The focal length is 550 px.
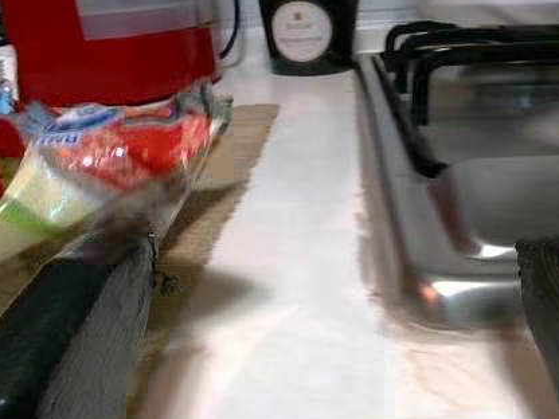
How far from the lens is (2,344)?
63mm

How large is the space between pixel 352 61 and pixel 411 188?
350 millimetres

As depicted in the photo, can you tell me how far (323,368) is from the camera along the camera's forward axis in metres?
0.121

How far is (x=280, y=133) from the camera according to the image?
305mm

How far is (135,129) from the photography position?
11.0 cm

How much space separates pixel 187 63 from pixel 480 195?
33.8 cm

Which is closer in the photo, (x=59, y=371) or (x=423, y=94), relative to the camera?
(x=59, y=371)

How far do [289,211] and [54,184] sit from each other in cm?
10.9

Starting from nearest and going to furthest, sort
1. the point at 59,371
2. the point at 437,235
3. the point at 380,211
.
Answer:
the point at 59,371 < the point at 437,235 < the point at 380,211

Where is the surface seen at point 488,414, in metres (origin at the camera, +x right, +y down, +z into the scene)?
(0.041, 0.040, 0.105)

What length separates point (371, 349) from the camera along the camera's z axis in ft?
0.410

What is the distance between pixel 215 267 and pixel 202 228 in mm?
30

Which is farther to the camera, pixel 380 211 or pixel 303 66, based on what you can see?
pixel 303 66

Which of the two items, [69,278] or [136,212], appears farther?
[136,212]

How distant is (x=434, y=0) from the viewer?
396 millimetres

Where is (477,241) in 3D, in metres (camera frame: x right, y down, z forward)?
(0.052, 0.008, 0.140)

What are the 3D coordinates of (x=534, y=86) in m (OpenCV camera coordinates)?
(0.150, -0.072, 0.311)

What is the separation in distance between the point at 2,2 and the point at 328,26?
26.0 cm

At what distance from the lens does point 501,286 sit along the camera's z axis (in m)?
0.128

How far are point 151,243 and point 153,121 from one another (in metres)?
0.028

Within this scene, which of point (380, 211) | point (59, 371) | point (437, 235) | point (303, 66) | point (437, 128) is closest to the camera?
point (59, 371)

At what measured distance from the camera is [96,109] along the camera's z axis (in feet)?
0.361

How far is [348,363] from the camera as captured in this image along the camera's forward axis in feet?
0.399
